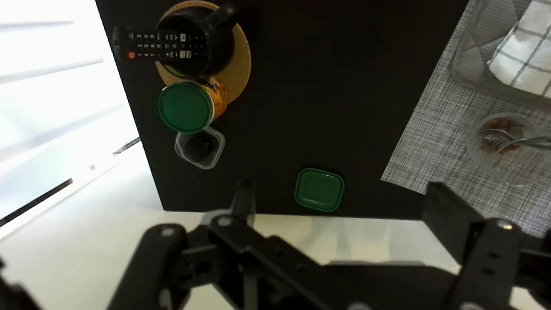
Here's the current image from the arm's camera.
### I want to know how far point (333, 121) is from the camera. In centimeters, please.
Around 56cm.

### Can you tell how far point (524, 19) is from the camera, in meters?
Around 0.42m.

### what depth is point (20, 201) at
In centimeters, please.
Around 94cm.

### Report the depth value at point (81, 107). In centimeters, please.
Around 121cm.

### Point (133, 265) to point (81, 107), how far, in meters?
Around 1.34m.

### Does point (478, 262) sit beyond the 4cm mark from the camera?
Yep.

